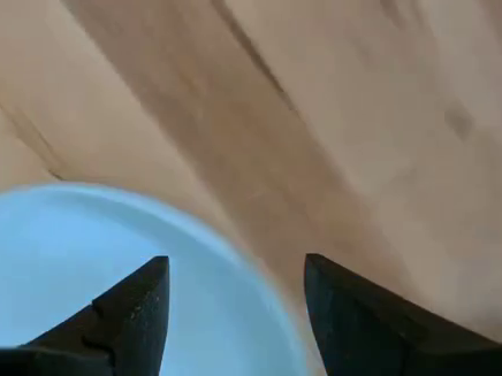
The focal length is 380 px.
- the light blue plate at [40, 247] forward separation from the jaw tips along the tool axis: 7 cm
- the light blue plate at [40, 247] lateral side relative to the gripper: Left
